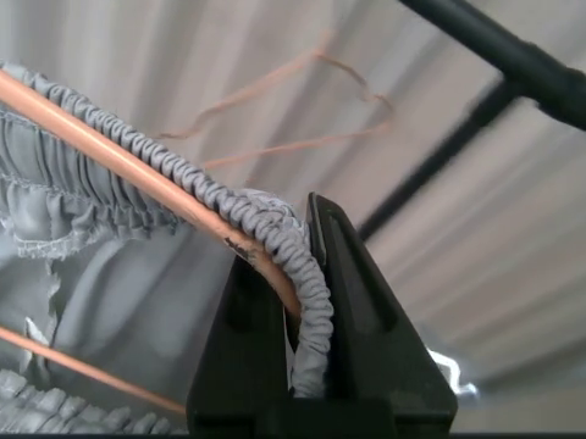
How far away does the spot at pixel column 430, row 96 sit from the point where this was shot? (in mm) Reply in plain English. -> From the viewpoint of this photo, the spot at pixel column 430, row 96 is 1035 millimeters away.
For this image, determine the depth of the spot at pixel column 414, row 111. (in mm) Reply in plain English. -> The z-distance from the camera to the spot at pixel column 414, row 111 is 1066 millimeters.
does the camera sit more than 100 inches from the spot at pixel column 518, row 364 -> no
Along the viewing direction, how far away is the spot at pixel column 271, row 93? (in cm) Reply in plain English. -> From the viewpoint of this photo, the spot at pixel column 271, row 93 is 112.0 centimeters away.
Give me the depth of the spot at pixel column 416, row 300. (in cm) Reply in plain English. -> The spot at pixel column 416, row 300 lies at roughly 146.5 centimeters from the camera.
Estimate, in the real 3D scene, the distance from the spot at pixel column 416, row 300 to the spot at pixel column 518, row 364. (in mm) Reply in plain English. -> Going straight from the spot at pixel column 416, row 300 to the spot at pixel column 518, row 364 covers 435 millimeters.
